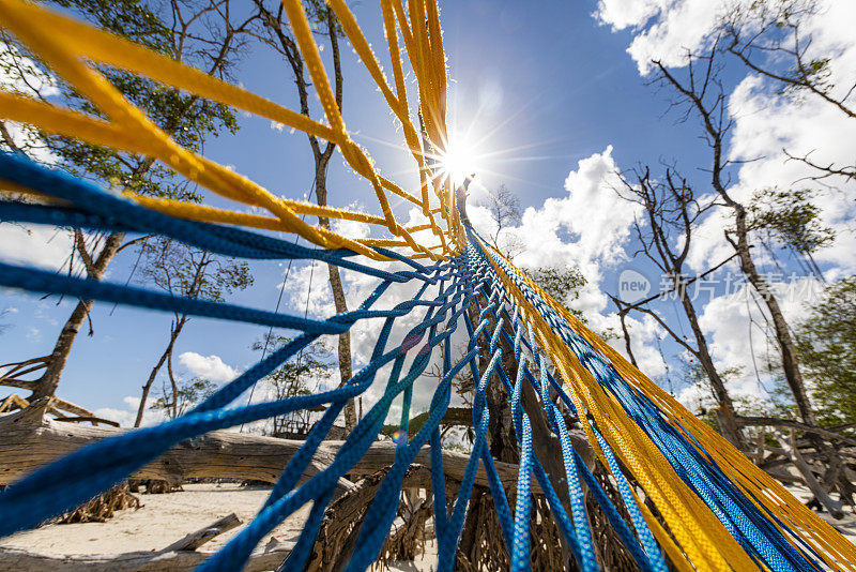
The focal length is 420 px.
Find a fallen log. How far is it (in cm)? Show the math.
Pixel: (204, 535)
Edge pixels: (163, 551), (240, 518)
Apparent size = sqrt((240 - 163)^2 + (551 - 518)^2) = 84 px
Real size: about 47.2 cm
Distance = focal length * real size / apparent size = 420 * 47.2 / 84 = 236.0 cm
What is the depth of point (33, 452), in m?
2.008
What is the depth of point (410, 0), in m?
1.740
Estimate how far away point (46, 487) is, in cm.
111.7
